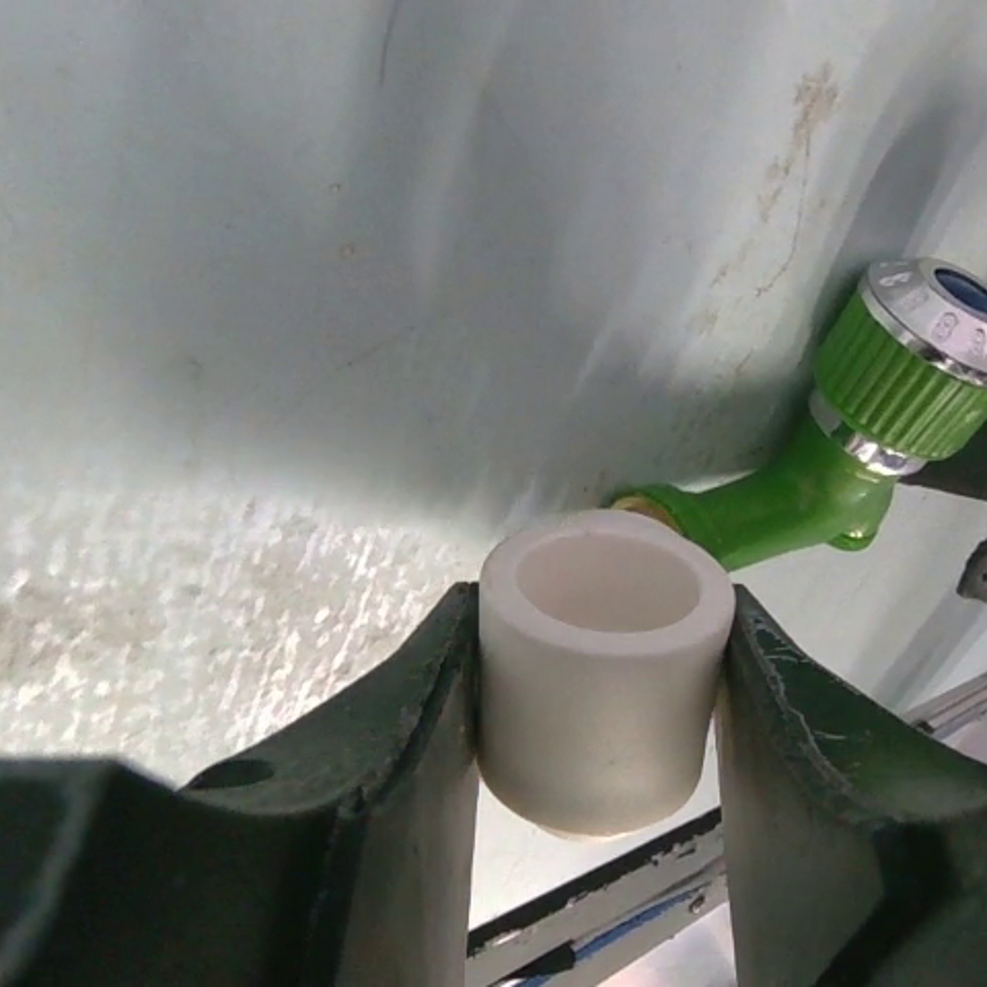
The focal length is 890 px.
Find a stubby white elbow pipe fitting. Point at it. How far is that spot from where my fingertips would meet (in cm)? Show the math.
Where the fingertips would meet: pixel (608, 601), depth ≈ 14.9 cm
Stubby white elbow pipe fitting: pixel (601, 591), depth ≈ 12.9 cm
Forward = object depth - fingertip depth = 12.9 - 14.9 = -2.0 cm
Right of the fingertips ≈ -0.1 cm
Down from the fingertips ≈ -0.4 cm
Distance = √(forward² + right² + down²) = √((-2.0)² + (-0.1)² + (-0.4)²) = 2.0 cm
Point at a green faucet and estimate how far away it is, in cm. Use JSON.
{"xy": [922, 360], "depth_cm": 17.3}
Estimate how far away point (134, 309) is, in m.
0.097
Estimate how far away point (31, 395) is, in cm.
9.6
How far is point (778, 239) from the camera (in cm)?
16.4
